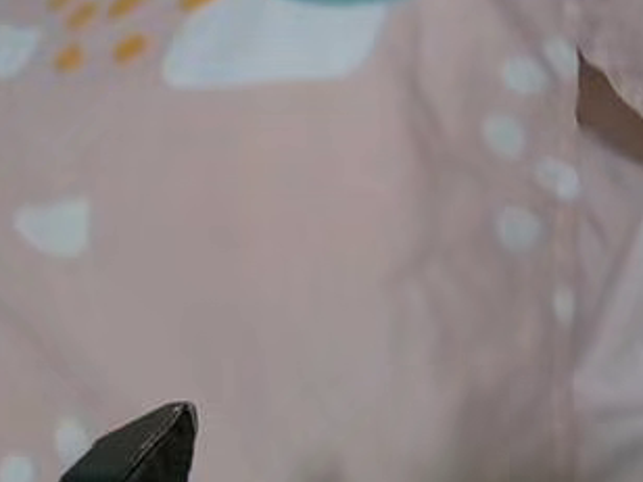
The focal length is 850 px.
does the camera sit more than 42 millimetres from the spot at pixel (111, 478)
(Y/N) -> Y
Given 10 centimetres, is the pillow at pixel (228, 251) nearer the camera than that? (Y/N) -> N
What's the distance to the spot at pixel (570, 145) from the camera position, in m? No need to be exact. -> approximately 0.26 metres
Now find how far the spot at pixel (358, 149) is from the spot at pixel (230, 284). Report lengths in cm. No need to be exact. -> approximately 5 centimetres
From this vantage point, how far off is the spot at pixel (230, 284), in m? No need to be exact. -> approximately 0.23 metres
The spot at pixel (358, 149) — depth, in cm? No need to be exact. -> approximately 23 centimetres
